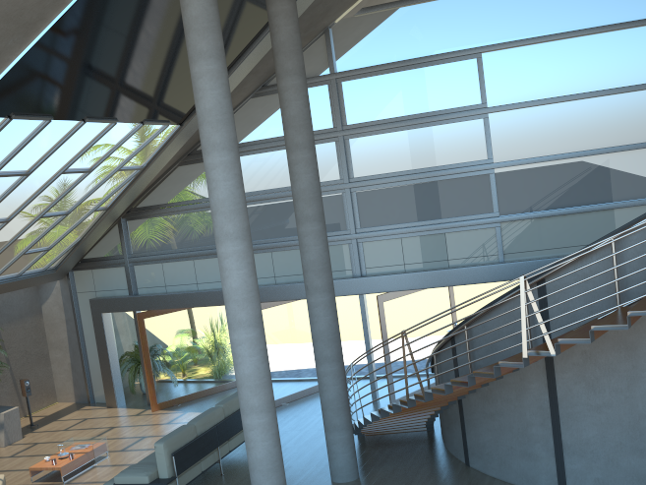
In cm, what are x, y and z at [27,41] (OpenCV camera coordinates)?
(-318, -215, 945)

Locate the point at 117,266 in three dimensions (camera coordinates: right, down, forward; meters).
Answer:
(-4.14, 0.48, 17.50)

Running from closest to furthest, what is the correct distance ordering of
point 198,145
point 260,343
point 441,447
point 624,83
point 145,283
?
point 260,343, point 441,447, point 624,83, point 198,145, point 145,283

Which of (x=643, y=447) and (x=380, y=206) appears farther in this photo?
(x=380, y=206)

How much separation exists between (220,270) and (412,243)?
249 inches

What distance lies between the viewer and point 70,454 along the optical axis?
13289 millimetres

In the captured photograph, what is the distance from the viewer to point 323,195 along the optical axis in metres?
15.3

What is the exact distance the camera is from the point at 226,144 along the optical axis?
29.4 ft

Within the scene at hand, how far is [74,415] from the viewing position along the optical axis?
17479mm

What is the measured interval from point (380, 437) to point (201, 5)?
7.22 m

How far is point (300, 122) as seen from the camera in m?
11.1

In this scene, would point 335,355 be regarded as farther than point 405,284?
No

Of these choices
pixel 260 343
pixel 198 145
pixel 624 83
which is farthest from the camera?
pixel 198 145

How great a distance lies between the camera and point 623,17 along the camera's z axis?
13802mm

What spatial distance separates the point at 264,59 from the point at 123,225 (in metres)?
4.89

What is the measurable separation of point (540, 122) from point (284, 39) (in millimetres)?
5078

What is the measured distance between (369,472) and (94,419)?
7.32 metres

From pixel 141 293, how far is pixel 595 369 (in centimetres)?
1024

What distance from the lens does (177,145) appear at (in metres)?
15.2

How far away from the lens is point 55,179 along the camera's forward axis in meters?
13.2

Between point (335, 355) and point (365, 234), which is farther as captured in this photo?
point (365, 234)

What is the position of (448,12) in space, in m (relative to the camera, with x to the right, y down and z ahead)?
(2.03, -3.71, 14.37)

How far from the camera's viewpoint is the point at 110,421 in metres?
16.6
